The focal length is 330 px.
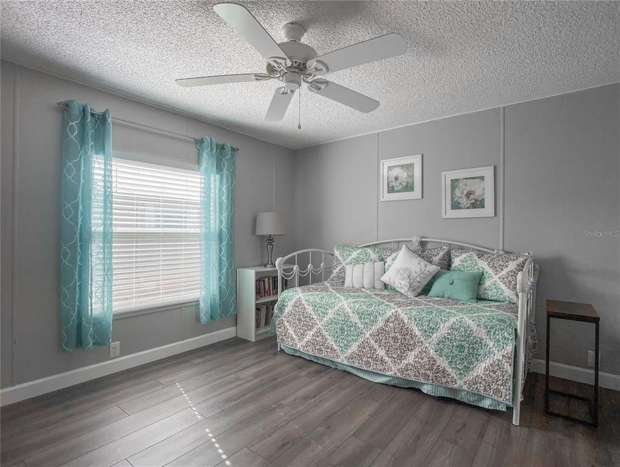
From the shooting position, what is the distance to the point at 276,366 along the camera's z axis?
2.91m

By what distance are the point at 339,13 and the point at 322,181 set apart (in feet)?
8.55

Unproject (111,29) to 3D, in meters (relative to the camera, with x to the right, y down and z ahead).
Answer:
(-1.14, -1.17, 1.91)

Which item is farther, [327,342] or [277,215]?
[277,215]

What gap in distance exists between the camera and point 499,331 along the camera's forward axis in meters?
2.09

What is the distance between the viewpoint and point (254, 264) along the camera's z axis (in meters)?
4.04

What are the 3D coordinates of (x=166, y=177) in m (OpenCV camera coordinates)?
(-1.36, -0.54, 3.18)

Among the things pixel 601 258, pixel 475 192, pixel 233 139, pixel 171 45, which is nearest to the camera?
pixel 171 45

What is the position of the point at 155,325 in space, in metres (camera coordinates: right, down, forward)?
(-1.42, 0.85, 3.07)

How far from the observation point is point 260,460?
5.59 ft

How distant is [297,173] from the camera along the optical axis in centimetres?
462

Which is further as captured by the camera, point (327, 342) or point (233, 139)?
point (233, 139)

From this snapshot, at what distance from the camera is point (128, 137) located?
114 inches

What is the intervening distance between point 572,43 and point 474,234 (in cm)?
165

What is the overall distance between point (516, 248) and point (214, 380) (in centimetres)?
282

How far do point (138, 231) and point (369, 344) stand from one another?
221 centimetres

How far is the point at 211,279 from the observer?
11.3 ft

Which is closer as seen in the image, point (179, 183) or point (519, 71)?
point (519, 71)

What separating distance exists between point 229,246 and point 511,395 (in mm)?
2773

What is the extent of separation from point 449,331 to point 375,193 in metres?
1.97

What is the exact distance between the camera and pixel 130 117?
290cm

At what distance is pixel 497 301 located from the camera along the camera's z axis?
8.92 feet

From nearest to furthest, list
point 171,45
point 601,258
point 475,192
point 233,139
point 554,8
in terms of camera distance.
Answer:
point 554,8, point 171,45, point 601,258, point 475,192, point 233,139
